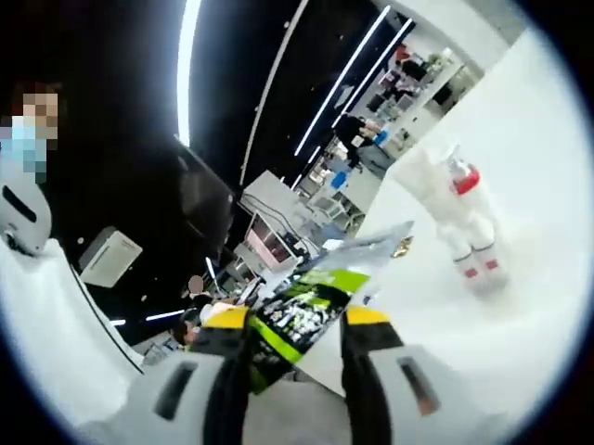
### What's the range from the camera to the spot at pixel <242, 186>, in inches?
Its depth is about 196.0 in.

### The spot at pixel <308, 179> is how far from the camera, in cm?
About 525.2 cm.

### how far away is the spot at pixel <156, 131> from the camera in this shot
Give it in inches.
About 64.9 in.

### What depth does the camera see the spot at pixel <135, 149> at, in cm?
It's 155.4 cm away.

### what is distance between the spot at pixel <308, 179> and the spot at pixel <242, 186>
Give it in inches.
Somewhere around 70.5 in.

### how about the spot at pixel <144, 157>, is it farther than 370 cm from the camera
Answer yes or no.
No

